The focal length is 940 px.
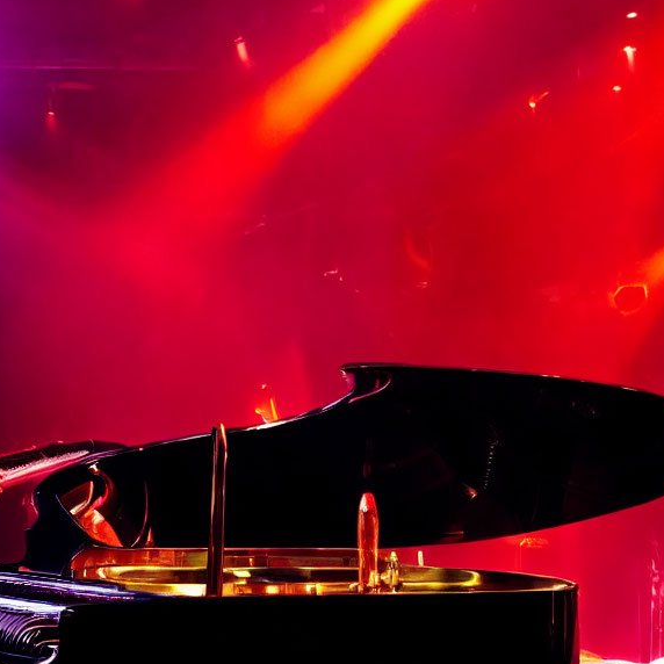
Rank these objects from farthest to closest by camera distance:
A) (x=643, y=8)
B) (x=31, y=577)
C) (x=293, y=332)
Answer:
1. (x=293, y=332)
2. (x=643, y=8)
3. (x=31, y=577)

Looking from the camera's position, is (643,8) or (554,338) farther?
(554,338)

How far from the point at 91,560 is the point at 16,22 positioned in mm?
4371

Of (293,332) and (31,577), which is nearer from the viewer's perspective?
(31,577)

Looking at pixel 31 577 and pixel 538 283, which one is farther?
pixel 538 283

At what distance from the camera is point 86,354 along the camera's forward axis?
275 inches

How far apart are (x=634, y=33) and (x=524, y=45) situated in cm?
75

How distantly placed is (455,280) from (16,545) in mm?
4073

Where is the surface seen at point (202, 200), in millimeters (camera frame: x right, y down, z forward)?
(-1008, -1025, 7343)

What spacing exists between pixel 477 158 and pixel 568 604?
5.83 metres

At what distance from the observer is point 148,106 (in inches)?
274

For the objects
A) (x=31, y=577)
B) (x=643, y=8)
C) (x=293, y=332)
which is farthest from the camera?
(x=293, y=332)

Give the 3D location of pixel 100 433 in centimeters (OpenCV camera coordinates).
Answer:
(-172, 76, 696)

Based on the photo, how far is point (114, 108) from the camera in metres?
6.92

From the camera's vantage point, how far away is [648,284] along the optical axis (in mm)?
8200

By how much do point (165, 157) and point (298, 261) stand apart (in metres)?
1.32

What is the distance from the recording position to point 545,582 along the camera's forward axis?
296 cm

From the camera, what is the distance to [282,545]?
10.5ft

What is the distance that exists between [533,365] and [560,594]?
19.8 ft

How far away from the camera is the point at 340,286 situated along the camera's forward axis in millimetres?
7650

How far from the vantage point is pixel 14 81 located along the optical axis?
664cm

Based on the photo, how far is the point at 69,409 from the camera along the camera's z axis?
272 inches

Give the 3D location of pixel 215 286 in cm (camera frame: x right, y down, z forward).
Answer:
(-91, -36, 737)
